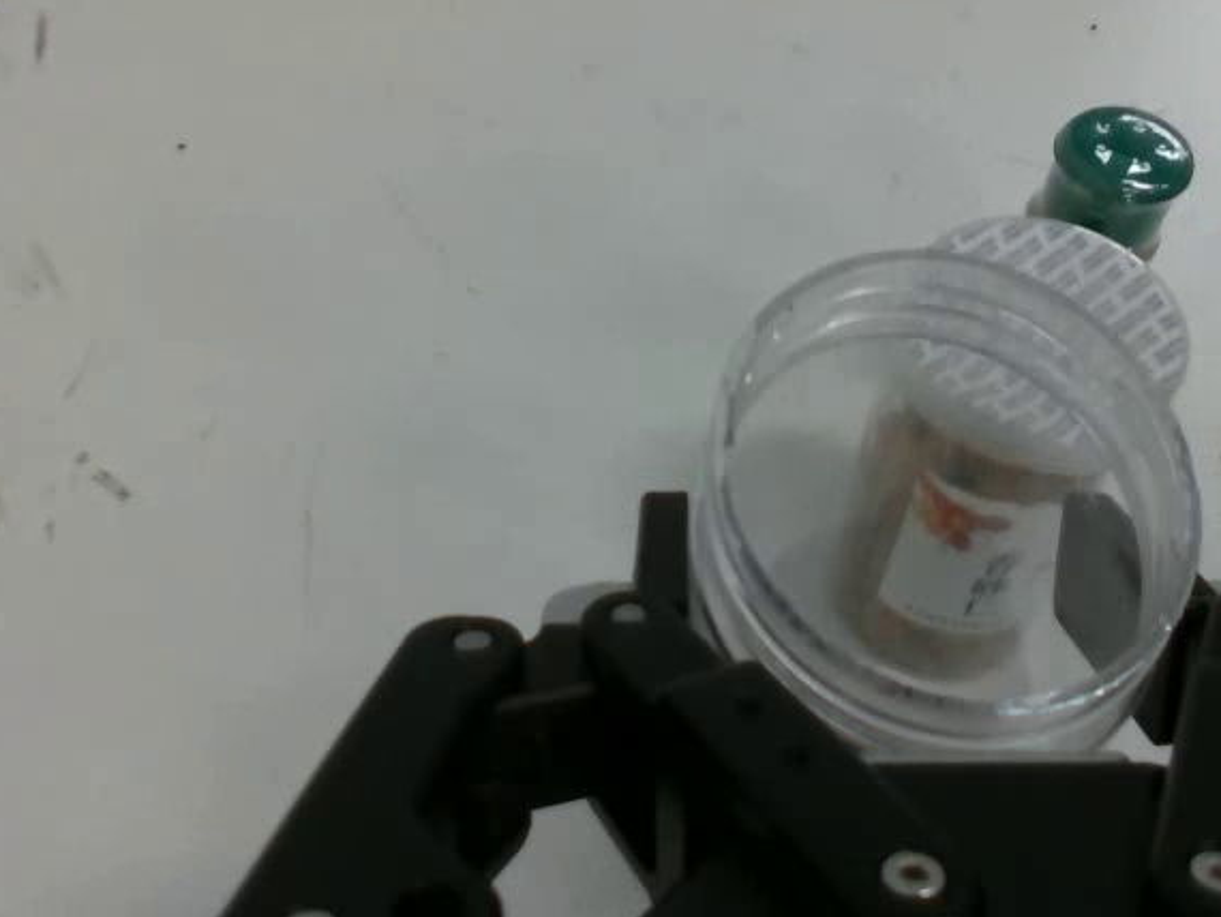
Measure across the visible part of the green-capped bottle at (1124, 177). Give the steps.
Real span ≈ 3.3 cm
Edges: (1055, 149), (1176, 198)
Span in the image = sqrt((1176 - 1055)^2 + (198 - 149)^2) = 131 px
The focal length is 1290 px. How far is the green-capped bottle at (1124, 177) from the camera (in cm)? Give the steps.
Distance = focal length * real span / span in the image = 1290 * 3.3 / 131 = 32.5 cm
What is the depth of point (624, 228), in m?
0.46
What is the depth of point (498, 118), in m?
0.49
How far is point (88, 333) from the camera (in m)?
0.42
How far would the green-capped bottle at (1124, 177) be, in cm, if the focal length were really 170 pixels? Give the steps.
Distance = focal length * real span / span in the image = 170 * 3.3 / 131 = 4.3 cm
